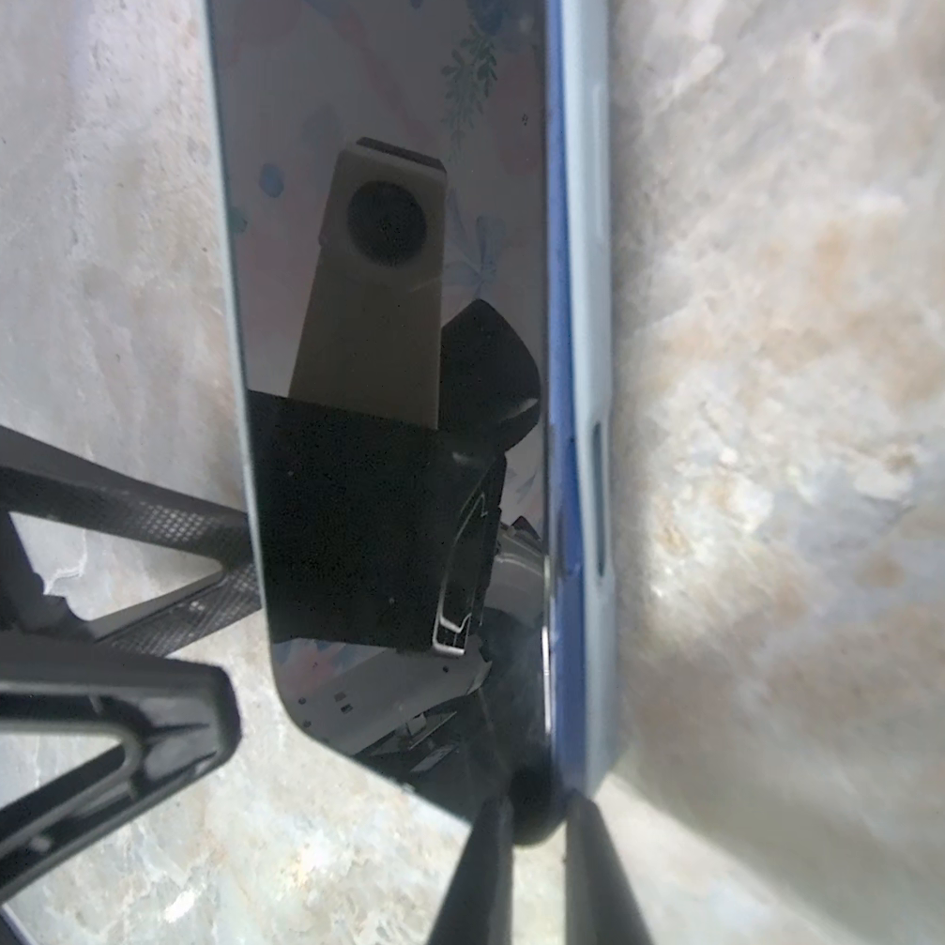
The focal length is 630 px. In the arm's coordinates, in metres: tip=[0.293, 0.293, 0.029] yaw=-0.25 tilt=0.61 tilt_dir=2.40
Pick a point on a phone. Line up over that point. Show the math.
Phone: at (408, 37)
Where the gripper would land: (546, 817)
Offset right in the image ≈ -0.020 m
Offset up in the image ≈ 0.105 m
Image right, in the arm's axes = (cos(yaw), sin(yaw)) = (cos(-0.25), sin(-0.25)) = (0.969, -0.247)
Image up, in the arm's axes = (-sin(yaw), cos(yaw)) = (0.247, 0.969)
Move = offset right × image right + offset up × image up = -0.020 × (0.969, -0.247) + 0.105 × (0.247, 0.969) = (0.007, 0.107) m
Target = tip + move = (0.293, 0.293) + (0.007, 0.107) = (0.300, 0.400) m
Length of the move = √(0.007² + 0.107²) = 0.107 m
Lined up before moving (within 0.02 m)? 0.107 ≥ 0.02, so no
